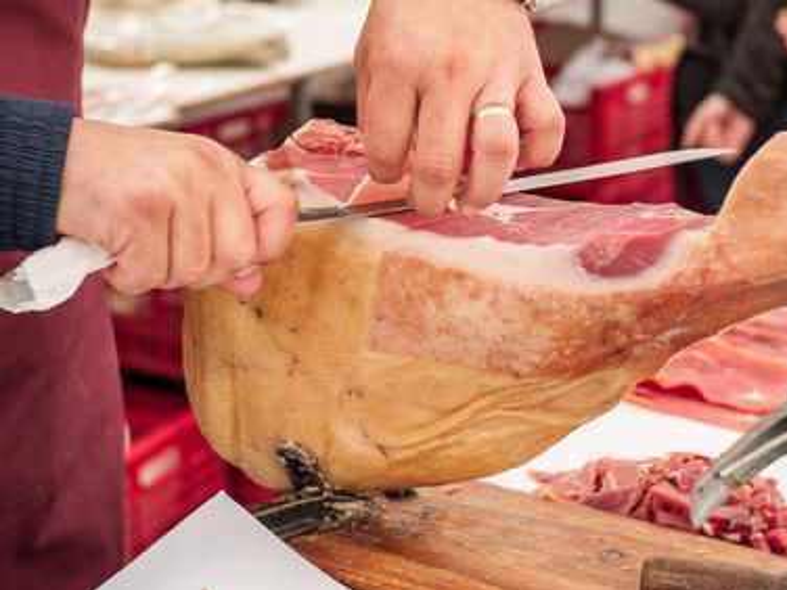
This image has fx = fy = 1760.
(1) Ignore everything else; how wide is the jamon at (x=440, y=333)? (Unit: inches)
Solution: 9.0
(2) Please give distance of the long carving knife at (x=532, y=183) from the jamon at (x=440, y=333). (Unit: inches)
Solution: 4.5
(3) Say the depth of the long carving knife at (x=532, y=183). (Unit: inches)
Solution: 44.2
